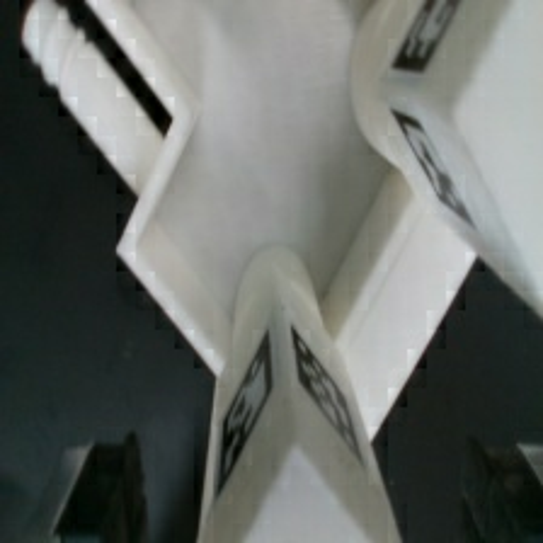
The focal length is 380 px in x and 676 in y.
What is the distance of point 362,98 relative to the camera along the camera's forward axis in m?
0.124

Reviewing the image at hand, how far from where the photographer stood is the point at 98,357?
157mm

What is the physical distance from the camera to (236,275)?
0.152 m

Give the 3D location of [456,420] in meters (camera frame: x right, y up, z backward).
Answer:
(0.081, -0.039, -0.172)

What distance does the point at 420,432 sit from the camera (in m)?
0.172

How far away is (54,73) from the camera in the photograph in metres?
0.120

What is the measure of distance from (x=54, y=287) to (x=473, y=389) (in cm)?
17.7

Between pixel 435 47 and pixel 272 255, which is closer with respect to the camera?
pixel 435 47

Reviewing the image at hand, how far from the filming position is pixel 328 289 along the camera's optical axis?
6.06 inches

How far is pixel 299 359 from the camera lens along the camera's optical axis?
0.092m

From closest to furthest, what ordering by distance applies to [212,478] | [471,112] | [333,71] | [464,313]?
1. [471,112]
2. [212,478]
3. [333,71]
4. [464,313]

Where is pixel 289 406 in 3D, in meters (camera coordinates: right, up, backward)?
(0.003, -0.015, -0.073)

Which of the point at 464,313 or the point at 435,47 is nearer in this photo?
the point at 435,47

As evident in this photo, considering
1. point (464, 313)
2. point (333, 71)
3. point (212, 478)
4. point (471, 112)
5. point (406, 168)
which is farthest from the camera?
point (464, 313)

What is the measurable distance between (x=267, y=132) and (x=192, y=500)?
0.319 ft

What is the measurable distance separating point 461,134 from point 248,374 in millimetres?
61

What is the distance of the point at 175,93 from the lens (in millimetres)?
116

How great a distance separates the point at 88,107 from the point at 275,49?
64 mm

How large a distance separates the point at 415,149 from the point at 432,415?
0.097 metres

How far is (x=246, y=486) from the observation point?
7.5 centimetres

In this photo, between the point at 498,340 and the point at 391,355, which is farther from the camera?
the point at 498,340

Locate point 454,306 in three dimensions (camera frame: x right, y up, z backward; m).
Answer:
(0.076, -0.009, -0.162)
